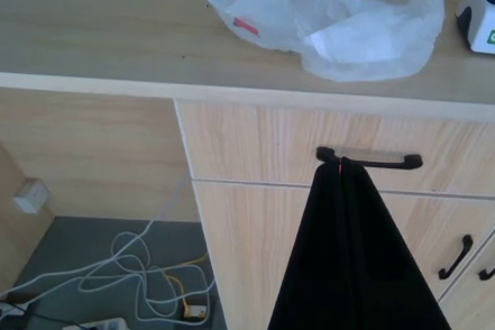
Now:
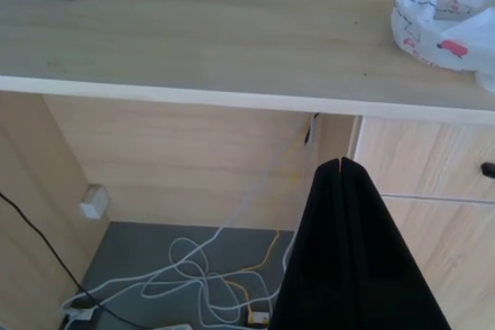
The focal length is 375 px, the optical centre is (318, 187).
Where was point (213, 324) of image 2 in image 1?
[149, 318]
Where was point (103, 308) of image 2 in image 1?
[38, 302]
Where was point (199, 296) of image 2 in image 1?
[137, 290]
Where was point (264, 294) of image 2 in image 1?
[202, 287]
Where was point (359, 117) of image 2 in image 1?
[172, 100]
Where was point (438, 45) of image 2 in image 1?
[234, 23]
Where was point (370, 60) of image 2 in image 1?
[199, 42]
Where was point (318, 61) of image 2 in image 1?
[140, 43]
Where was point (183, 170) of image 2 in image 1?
[117, 163]
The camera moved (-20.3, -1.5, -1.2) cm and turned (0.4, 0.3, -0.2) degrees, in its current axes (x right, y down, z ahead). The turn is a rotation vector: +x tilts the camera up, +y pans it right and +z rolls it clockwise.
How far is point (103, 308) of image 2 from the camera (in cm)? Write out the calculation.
In image 1: (38, 302)
Lens distortion: small
Without the rotation = (38, 302) rotated by (-0.4, -0.3, 0.2) degrees = (34, 304)
Disparity in x = 34 − 103 = -69 px
Pixels from centre = 34 − 318 = -284 px
Depth = (focal length × move right − pixels from centre × move ahead) ÷ disparity = (375 × (-20.3) − (-284) × (-1.2)) ÷ (-69) = (-7612.5 − 340.8) ÷ (-69) = -7953.3 ÷ (-69) = 115.3 cm
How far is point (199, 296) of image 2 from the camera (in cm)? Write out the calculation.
In image 1: (137, 290)
Lens distortion: small
Without the rotation = (137, 290) rotated by (-0.4, -0.3, 0.2) degrees = (134, 292)
Disparity in x = 134 − 199 = -65 px
Pixels from centre = 134 − 318 = -184 px
Depth = (focal length × move right − pixels from centre × move ahead) ÷ disparity = (375 × (-20.3) − (-184) × (-1.2)) ÷ (-65) = (-7612.5 − 220.8) ÷ (-65) = -7833.3 ÷ (-65) = 120.5 cm
